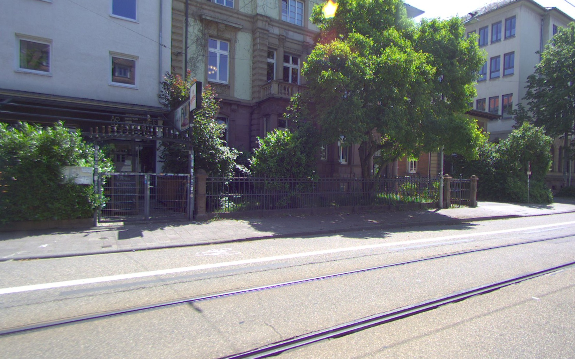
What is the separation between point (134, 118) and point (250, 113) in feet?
19.2

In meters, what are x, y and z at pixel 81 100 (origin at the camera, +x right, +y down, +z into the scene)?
(-8.31, -3.05, 13.01)

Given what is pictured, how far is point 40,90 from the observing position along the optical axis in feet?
42.0

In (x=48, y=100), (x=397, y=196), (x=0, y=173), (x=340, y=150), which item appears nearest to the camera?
(x=0, y=173)

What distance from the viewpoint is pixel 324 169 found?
18426 millimetres

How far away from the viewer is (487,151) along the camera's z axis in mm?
24549

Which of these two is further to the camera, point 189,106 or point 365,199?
point 365,199

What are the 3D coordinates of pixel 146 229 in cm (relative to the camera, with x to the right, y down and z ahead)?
(-384, 130, 877)

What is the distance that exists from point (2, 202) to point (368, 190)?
12.4 m

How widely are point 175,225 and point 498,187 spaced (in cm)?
2333

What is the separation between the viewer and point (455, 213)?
1422 centimetres

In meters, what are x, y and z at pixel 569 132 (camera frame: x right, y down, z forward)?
(28.15, -4.56, 32.67)

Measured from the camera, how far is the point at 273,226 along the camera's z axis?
32.3ft

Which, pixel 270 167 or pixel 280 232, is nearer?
pixel 280 232

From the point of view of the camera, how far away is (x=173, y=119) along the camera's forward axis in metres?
12.4

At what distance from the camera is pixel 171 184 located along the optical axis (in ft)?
39.8

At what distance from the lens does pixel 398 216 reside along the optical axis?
12724 millimetres

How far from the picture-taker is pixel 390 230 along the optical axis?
9.88m

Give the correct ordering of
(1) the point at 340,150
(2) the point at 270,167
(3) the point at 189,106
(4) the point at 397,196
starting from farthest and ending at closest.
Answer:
(1) the point at 340,150
(4) the point at 397,196
(2) the point at 270,167
(3) the point at 189,106

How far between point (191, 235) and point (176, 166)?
491 centimetres

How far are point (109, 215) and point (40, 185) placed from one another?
8.26ft

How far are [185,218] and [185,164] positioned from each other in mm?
2391
